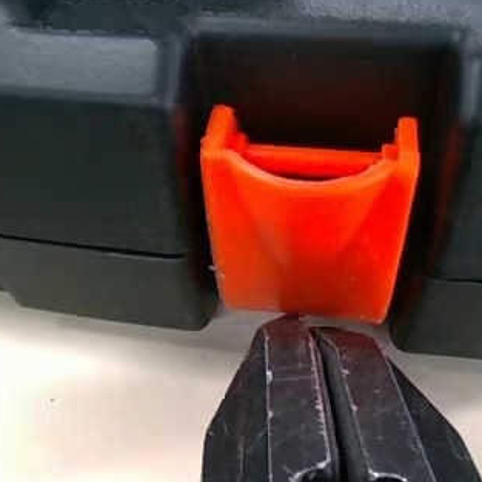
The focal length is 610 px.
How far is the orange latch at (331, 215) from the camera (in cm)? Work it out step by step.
True span ≈ 2.7 cm
Edge pixels: (207, 208), (407, 220)
Apparent span = √((407 - 207)² + (220 - 208)²) = 200 px
Distance from the camera = focal length · true span / apparent span = 610 · 2.7 / 200 = 8.2 cm
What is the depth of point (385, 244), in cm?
8.2
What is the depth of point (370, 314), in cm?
9.5
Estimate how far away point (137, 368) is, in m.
0.12
